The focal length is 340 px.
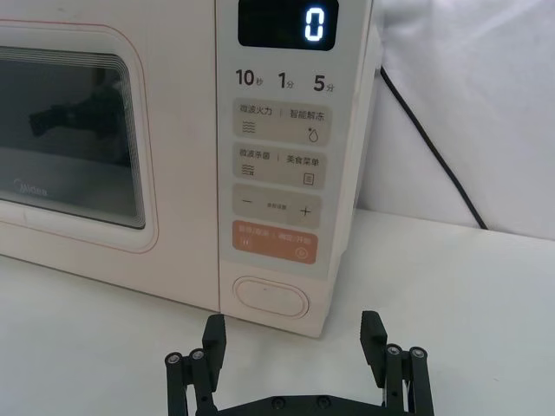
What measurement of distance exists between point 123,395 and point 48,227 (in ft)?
0.555

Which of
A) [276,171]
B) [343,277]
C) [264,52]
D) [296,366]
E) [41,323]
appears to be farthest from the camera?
[343,277]

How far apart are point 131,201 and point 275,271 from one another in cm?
12.3

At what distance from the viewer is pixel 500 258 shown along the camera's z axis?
40.5 centimetres

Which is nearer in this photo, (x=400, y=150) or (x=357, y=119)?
(x=357, y=119)

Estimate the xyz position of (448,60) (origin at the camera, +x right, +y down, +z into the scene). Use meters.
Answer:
(0.203, -0.185, 0.408)

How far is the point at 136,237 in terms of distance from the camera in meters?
0.270

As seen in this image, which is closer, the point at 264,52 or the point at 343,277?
the point at 264,52

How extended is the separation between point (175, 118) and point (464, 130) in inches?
14.87

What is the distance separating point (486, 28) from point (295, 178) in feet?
1.123

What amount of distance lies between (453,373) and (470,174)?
0.983ft

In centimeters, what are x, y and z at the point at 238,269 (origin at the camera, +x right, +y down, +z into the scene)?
(-3.1, 4.1, 24.9)

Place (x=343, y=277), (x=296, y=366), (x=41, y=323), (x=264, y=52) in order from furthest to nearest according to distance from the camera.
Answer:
(x=343, y=277) > (x=41, y=323) > (x=296, y=366) > (x=264, y=52)

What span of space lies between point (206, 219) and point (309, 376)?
13.2cm

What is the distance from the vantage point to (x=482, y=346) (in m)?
0.275

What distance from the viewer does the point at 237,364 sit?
24.6 centimetres

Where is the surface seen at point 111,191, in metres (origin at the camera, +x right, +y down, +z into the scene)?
(-0.131, -0.017, 0.264)

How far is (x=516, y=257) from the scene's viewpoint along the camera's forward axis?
1.339 ft

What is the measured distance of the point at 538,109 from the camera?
0.399 metres

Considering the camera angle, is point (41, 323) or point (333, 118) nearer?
point (333, 118)

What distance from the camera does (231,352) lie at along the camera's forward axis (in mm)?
256

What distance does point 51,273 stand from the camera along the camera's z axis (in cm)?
33.2

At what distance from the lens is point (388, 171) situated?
19.52 inches
